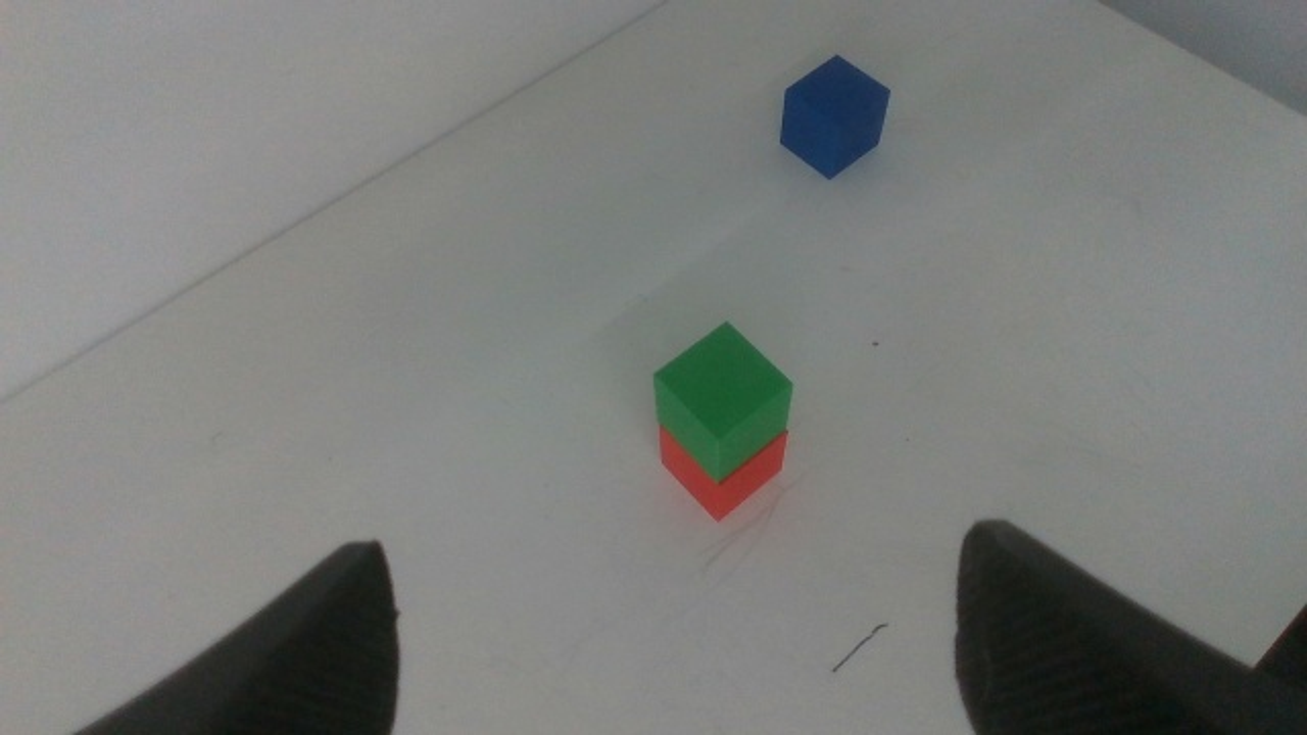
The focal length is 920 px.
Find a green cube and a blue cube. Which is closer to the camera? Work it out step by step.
Green cube: pixel (723, 390), depth ≈ 43.8 cm
Blue cube: pixel (838, 101), depth ≈ 63.2 cm
Depths: 43.8 < 63.2
Closer: green cube
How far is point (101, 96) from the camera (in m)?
0.521
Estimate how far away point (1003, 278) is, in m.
0.605
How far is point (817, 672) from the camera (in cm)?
48.0
